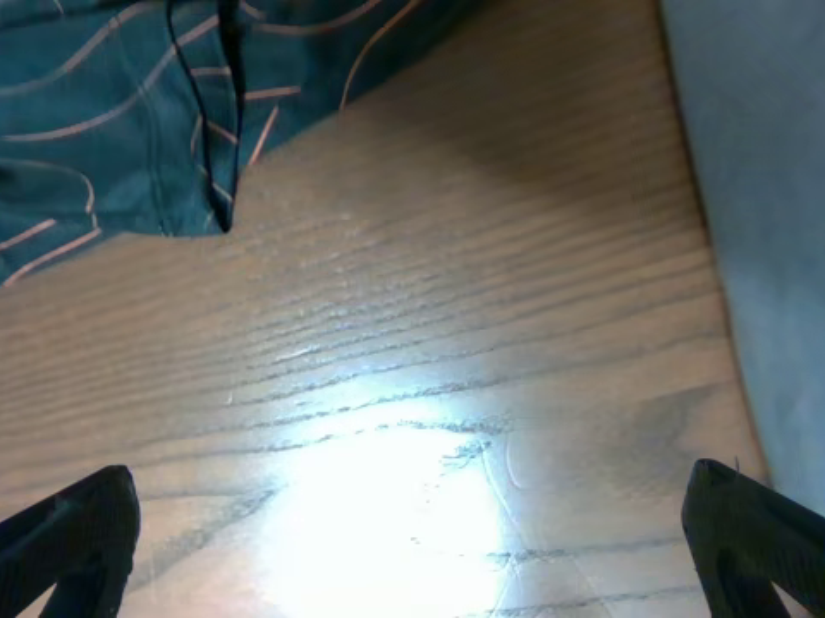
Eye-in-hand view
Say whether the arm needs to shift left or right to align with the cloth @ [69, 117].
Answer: Left.
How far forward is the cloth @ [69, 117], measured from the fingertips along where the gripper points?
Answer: 5.2 in.
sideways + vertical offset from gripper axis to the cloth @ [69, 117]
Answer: Left: 4.7 in and up: 2.0 in.
